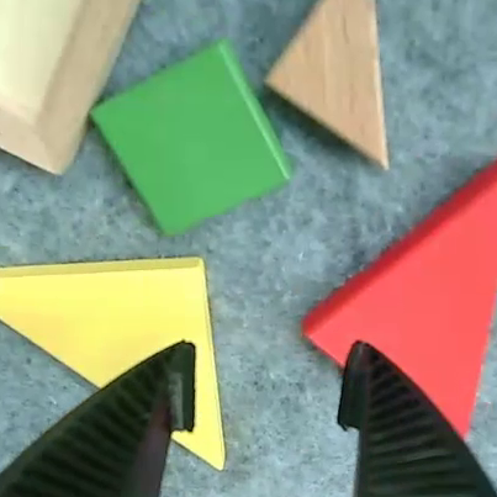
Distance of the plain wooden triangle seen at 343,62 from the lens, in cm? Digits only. 11.7
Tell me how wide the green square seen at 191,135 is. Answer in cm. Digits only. 3.5
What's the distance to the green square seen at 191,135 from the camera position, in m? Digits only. 0.126
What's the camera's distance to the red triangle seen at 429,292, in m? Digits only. 0.144
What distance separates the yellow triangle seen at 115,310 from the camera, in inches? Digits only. 5.9
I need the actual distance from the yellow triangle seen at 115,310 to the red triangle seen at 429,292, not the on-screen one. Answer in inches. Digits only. 3.3
